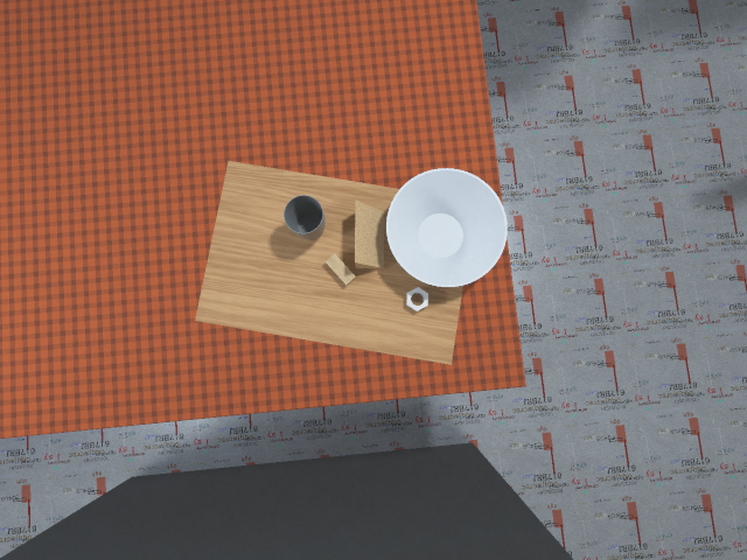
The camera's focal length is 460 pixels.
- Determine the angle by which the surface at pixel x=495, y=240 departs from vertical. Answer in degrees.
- 37 deg.
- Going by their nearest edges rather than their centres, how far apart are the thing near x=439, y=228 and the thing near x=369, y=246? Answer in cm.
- 4.5 centimetres.
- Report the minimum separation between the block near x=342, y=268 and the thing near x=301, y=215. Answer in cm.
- 4.2 centimetres.
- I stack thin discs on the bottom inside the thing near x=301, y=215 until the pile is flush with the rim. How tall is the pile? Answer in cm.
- 9.7 centimetres.
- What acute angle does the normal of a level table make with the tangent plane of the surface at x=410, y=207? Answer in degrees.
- 37 deg.
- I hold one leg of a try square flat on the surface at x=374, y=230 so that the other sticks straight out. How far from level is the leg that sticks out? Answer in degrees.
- 33 deg.
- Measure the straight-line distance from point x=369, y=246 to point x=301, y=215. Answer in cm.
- 14.5 centimetres.
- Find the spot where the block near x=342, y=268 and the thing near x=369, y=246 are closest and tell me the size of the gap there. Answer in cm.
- 1.2 centimetres.
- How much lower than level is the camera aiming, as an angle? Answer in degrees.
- 84 deg.
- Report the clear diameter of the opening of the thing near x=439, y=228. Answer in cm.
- 20.4 centimetres.
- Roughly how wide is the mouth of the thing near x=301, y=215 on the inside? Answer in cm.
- 6.5 centimetres.
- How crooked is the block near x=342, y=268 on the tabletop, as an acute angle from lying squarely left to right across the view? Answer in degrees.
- 48 deg.
